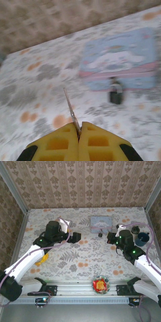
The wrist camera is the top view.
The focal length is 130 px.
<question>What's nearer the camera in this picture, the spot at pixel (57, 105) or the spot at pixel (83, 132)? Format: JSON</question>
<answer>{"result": "spot at pixel (83, 132)"}</answer>
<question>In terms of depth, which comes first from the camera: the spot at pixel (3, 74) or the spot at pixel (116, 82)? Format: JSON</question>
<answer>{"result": "spot at pixel (116, 82)"}</answer>
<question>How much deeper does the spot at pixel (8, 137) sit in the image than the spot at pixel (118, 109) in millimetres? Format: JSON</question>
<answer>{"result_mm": 111}</answer>
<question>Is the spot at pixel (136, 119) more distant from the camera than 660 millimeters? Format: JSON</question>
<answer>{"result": false}</answer>
